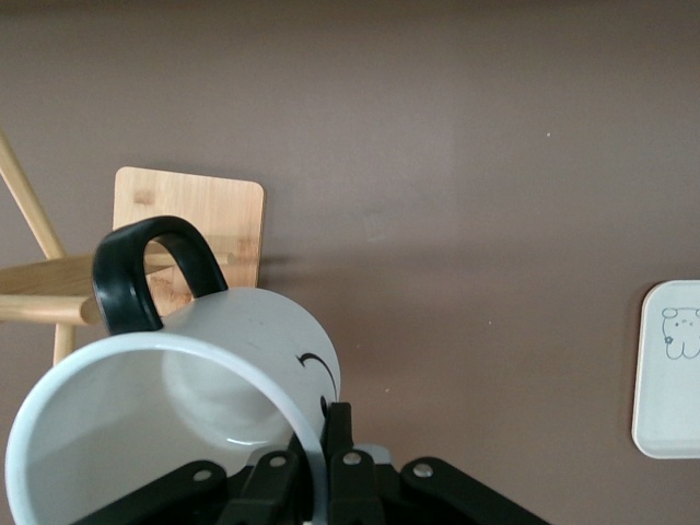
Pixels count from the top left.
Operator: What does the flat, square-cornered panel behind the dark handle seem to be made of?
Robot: Light-coloured wood or bamboo.
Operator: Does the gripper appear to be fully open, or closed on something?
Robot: The gripper appears to be closed on the wall of the mug.
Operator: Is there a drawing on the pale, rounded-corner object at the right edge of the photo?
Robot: Yes, there is.
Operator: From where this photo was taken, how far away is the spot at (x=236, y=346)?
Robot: ~123 mm
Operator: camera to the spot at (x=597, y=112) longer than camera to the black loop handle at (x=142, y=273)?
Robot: Yes
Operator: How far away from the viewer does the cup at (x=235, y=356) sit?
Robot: ~118 mm
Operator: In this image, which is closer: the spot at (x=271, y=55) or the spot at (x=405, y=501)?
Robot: The spot at (x=405, y=501)
